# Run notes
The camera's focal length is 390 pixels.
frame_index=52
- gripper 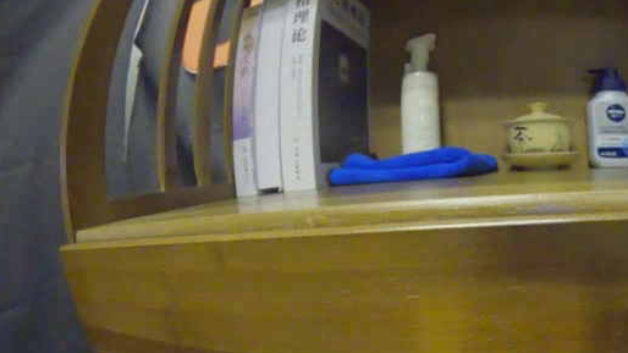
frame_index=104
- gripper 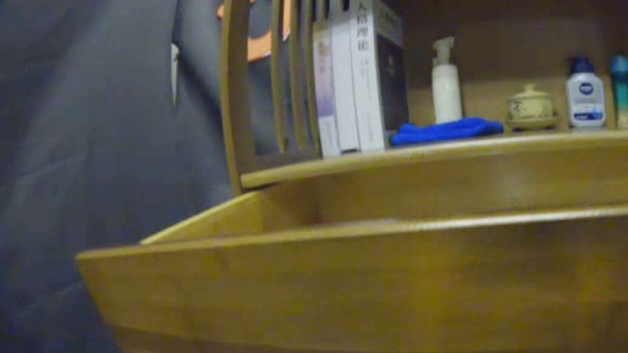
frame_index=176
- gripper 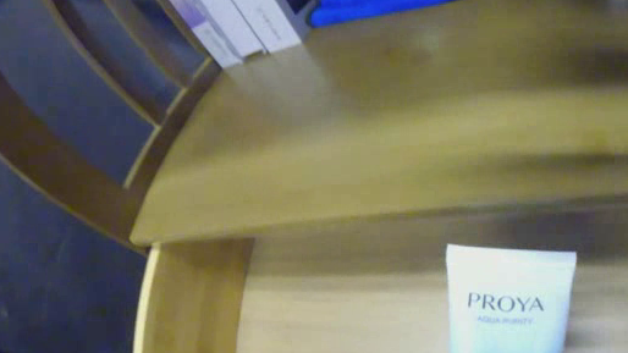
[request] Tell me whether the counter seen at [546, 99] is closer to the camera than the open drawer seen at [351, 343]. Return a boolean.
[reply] True
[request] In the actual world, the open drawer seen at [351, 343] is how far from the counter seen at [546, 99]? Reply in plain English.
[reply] The Euclidean distance from the open drawer seen at [351, 343] to the counter seen at [546, 99] measures 20.9 cm.
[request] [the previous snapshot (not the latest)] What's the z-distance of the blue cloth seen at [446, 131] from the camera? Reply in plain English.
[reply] The z-distance from the camera to the blue cloth seen at [446, 131] is 50.9 cm.
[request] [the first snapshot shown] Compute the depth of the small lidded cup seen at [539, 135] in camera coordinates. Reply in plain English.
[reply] The small lidded cup seen at [539, 135] appears at a camera distance of 33.7 cm.
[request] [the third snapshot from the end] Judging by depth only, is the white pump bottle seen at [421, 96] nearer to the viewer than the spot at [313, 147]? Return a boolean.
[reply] False
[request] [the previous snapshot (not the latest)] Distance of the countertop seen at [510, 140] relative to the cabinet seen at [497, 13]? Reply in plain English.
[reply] From the cabinet seen at [497, 13] to the countertop seen at [510, 140] it is 43.5 cm.
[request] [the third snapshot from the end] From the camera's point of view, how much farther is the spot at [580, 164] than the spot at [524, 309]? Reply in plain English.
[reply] Along the optical axis, the spot at [580, 164] is offset behind the spot at [524, 309] by 26.7 cm.
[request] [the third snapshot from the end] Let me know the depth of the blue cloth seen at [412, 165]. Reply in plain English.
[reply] Seen from the camera, the blue cloth seen at [412, 165] lies at a depth of 33.9 cm.
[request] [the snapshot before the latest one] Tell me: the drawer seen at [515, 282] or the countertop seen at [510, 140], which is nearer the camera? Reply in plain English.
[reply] Looking at the drawer seen at [515, 282] and the countertop seen at [510, 140], the camera sits closer to the drawer.
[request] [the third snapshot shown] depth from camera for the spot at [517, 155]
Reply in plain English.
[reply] Looking through the camera, the spot at [517, 155] is about 14.3 cm away.
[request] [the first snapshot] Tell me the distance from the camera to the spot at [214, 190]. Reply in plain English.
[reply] The distance from the camera to the spot at [214, 190] is 38.3 cm.
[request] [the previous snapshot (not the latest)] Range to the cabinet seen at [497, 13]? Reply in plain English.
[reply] The image puts the cabinet seen at [497, 13] at a depth of 58.0 cm.
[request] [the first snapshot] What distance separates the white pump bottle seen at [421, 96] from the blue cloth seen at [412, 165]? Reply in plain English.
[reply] The straight-line distance between the white pump bottle seen at [421, 96] and the blue cloth seen at [412, 165] is 13.3 cm.
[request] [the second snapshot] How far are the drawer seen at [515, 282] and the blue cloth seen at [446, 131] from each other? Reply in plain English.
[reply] A straight line from the drawer seen at [515, 282] to the blue cloth seen at [446, 131] would be 42.4 cm long.
